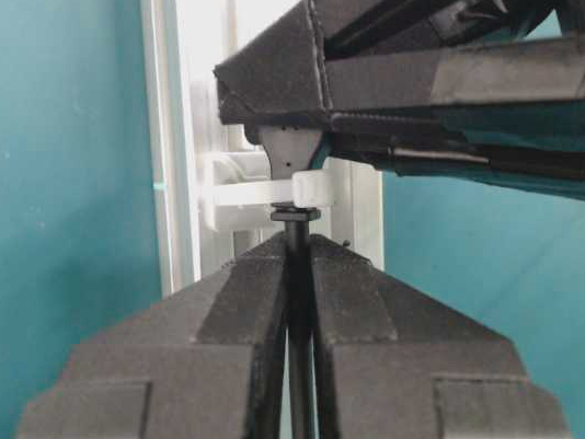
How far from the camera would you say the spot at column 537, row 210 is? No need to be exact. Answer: 11 inches
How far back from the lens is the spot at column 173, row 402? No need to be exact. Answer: 3 inches
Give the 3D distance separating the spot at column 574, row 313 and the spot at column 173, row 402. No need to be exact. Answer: 10 inches
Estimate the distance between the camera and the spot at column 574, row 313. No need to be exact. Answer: 12 inches
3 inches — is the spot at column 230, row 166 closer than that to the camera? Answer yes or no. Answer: No
